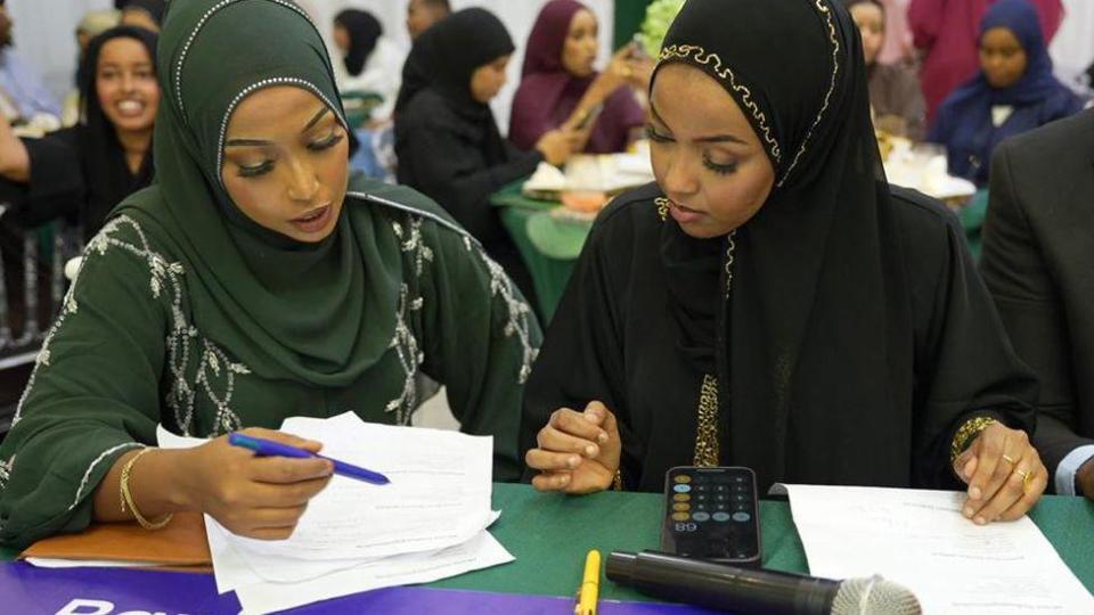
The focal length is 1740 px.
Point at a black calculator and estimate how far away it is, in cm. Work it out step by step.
Location: (712, 515)
Edge pixels: (666, 473), (761, 559)
Size in pixels = √((761 - 666)² + (559 - 473)²) = 128 px
Actual size ≈ 10.5 cm
Distance from the camera = focal length × actual size / size in pixels = 1740 × 10.5 / 128 = 142.7 cm
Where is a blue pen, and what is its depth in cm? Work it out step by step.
Location: (303, 454)
Edge pixels: (228, 436), (390, 481)
Size in pixels = √((390 - 228)² + (481 - 436)²) = 168 px
Actual size ≈ 12.9 cm
Distance from the camera = focal length × actual size / size in pixels = 1740 × 12.9 / 168 = 133.6 cm
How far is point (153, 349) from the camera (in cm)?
168.6
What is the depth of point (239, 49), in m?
1.631
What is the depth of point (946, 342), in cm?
160.1
